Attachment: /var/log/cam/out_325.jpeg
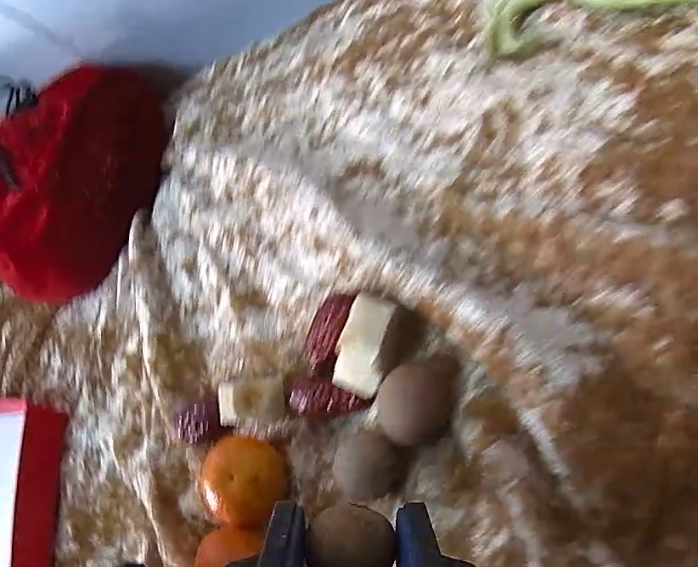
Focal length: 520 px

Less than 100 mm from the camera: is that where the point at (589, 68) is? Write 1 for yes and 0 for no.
0
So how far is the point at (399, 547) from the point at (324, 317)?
About 91 mm apart.
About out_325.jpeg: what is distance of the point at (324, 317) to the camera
That's 177 mm.
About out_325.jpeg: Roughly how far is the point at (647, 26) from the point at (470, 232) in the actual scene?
approx 110 mm
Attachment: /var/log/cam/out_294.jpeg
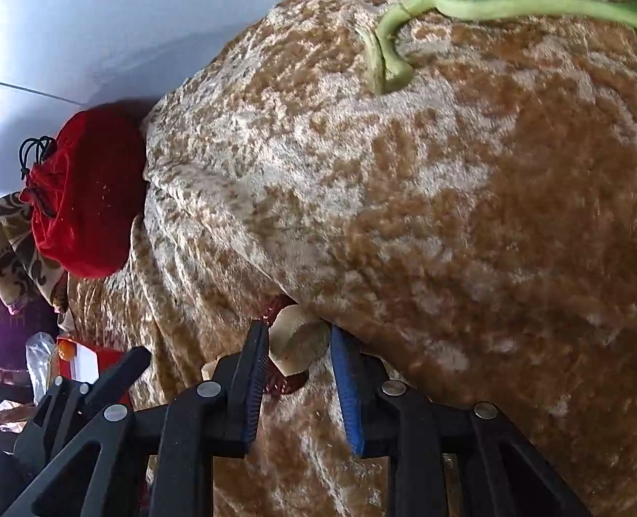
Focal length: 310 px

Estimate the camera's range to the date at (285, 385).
It's 135 mm away.
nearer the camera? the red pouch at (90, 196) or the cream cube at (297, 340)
The cream cube is in front.
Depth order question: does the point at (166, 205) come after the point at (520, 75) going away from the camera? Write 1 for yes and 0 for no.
1
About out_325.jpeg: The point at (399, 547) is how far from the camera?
100 mm or so.
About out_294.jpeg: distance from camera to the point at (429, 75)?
Around 104 mm.
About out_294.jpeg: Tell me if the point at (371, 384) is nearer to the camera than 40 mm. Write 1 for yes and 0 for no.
0
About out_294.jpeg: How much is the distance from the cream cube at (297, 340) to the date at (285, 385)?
About 30 mm, straight-line.
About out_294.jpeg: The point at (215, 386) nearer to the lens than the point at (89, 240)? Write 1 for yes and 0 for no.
1
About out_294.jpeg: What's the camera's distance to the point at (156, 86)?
It's 228 mm away.
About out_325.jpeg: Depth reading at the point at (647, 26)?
It's about 156 mm away.
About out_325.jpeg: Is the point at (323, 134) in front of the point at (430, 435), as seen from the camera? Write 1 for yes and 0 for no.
0
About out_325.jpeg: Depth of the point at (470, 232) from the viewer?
Roughly 166 mm from the viewpoint.
